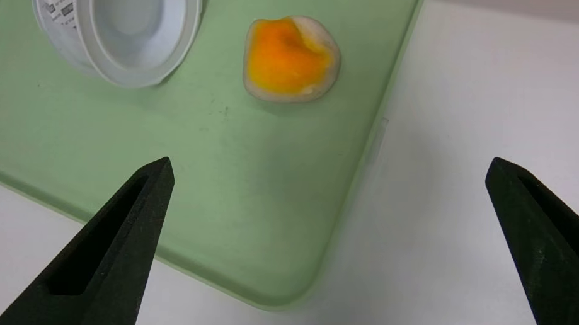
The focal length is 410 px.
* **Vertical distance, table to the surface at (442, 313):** 0.000 meters.
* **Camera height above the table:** 0.258 meters.
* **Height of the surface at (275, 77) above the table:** 0.039 meters.
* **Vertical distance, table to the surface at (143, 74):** 0.032 meters.
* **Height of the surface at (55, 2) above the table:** 0.094 meters.
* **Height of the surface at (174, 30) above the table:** 0.019 meters.
